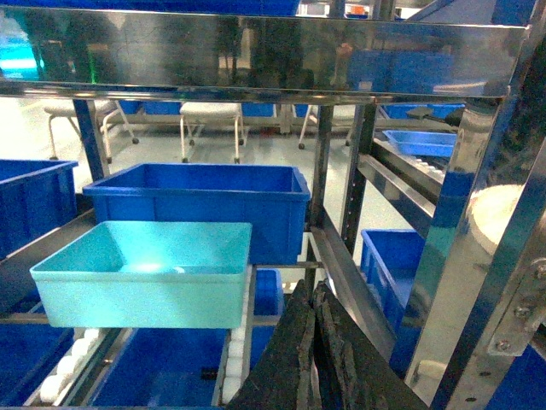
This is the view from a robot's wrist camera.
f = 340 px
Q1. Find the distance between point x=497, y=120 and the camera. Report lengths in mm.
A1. About 210 millimeters from the camera.

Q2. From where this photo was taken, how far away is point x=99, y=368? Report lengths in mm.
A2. About 521 millimeters from the camera.

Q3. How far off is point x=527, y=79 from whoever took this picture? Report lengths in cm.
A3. Looks like 19.7 centimeters.

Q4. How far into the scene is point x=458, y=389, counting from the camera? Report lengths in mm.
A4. 392 millimeters, roughly.

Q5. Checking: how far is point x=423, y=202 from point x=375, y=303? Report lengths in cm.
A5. Roughly 18.4 centimeters in a straight line.

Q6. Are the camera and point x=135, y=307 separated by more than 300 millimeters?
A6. Yes.

